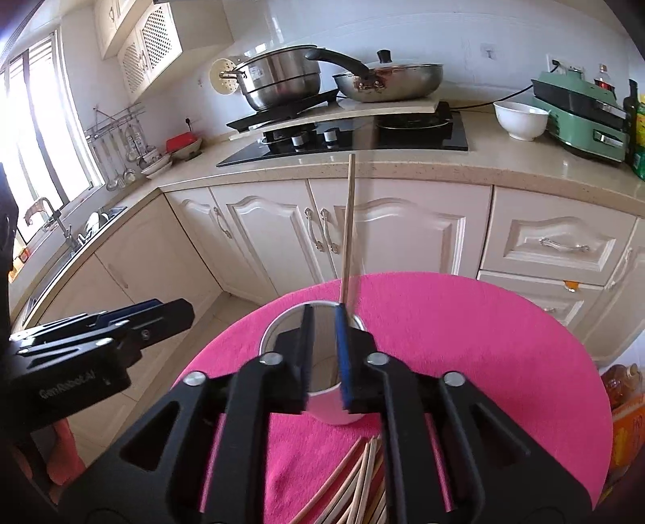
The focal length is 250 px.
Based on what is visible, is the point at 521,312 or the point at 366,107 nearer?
the point at 521,312

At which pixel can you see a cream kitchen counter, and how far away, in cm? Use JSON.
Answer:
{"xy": [403, 165], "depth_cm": 43.0}

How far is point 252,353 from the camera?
0.958 feet

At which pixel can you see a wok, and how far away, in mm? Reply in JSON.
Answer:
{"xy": [391, 81], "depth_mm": 475}

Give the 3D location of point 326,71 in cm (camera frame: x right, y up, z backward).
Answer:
(0.8, 73.4, -84.6)

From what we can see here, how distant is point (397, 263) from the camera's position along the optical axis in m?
0.622

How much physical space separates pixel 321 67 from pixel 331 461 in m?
1.164

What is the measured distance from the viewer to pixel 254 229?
81.2cm

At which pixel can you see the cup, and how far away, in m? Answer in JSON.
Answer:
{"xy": [331, 410], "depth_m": 0.160}

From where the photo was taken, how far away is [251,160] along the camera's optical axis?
0.694m

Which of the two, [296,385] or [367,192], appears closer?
[296,385]

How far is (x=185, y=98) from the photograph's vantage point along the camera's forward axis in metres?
1.242

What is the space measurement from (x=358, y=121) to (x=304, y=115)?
182mm

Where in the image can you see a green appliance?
[584, 113]

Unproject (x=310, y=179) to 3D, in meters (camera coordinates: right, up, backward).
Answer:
(-0.034, 0.161, -0.563)

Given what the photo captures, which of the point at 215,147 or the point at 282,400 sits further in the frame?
the point at 215,147

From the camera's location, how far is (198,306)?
3.992ft

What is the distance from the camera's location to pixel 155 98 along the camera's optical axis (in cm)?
115.7

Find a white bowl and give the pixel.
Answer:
(520,117)

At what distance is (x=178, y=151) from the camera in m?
1.264

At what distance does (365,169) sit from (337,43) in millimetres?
723

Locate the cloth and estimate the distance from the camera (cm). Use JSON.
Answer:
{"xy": [463, 343], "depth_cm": 23.2}

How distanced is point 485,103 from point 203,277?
1516 mm
